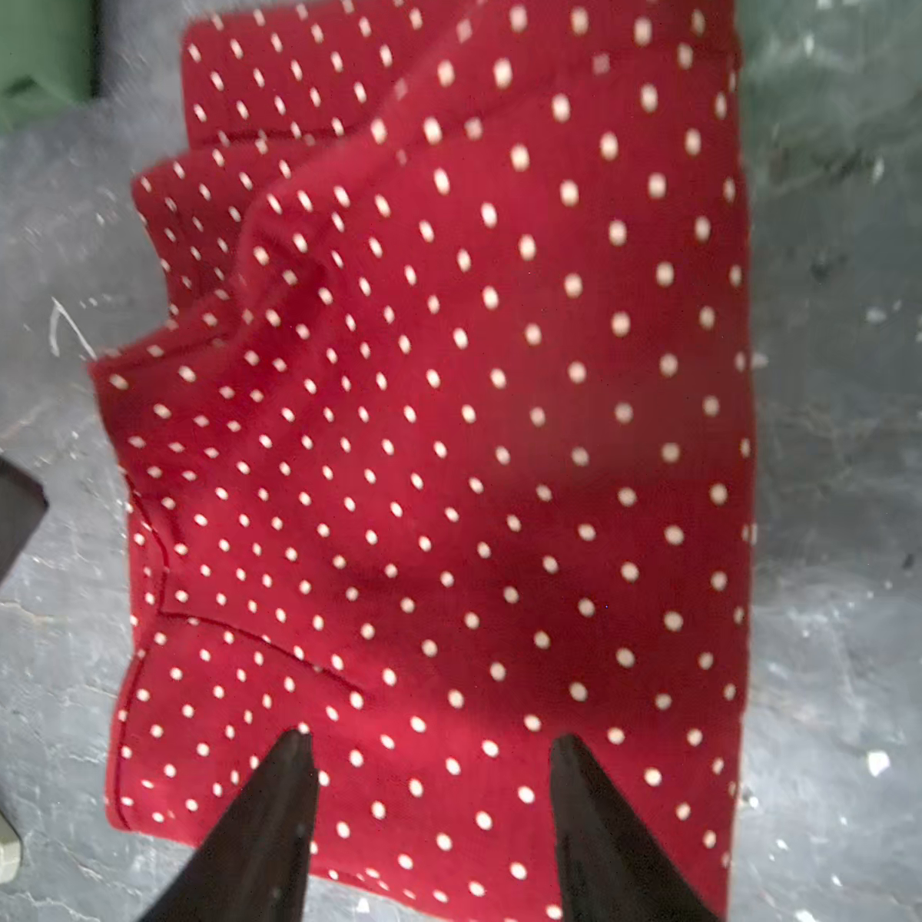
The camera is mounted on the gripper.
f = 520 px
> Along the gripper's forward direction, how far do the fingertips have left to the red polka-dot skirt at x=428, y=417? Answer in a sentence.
The remaining forward travel before the fingers are even with the red polka-dot skirt at x=428, y=417 is 57 millimeters.
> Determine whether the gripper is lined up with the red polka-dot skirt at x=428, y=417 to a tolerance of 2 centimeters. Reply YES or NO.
NO
